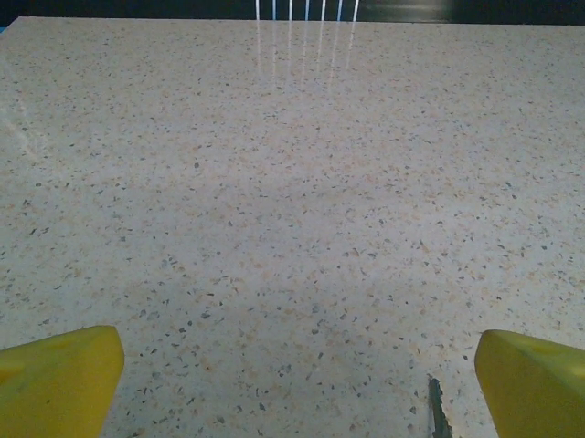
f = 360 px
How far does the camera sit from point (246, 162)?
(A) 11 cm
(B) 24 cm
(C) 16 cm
B
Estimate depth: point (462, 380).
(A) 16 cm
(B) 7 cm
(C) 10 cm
A
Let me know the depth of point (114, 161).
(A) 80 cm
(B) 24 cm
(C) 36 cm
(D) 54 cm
B
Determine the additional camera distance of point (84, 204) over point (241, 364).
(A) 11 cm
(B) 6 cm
B
